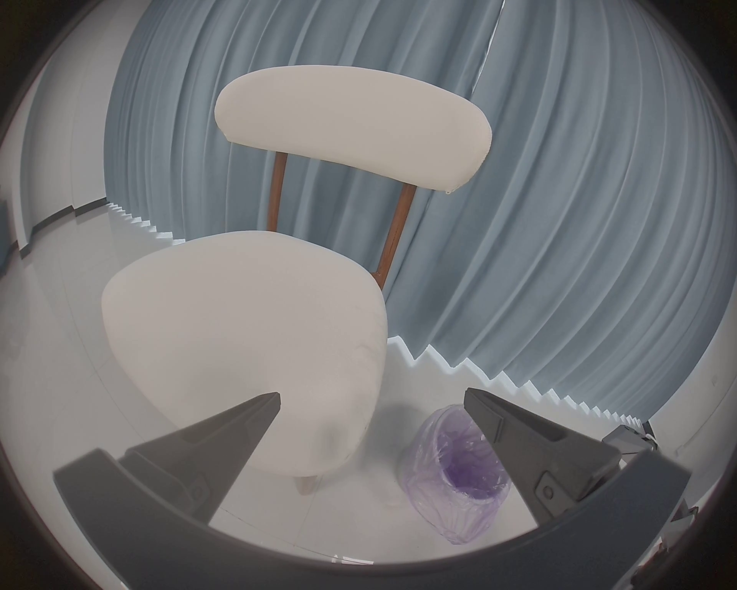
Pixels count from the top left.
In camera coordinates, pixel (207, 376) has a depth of 14 centimetres.
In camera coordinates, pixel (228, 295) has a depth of 22 centimetres.
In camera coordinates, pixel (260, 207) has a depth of 69 centimetres.
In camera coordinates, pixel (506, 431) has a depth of 5 centimetres.
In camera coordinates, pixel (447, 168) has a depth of 25 centimetres.
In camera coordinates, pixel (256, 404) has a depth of 7 centimetres.
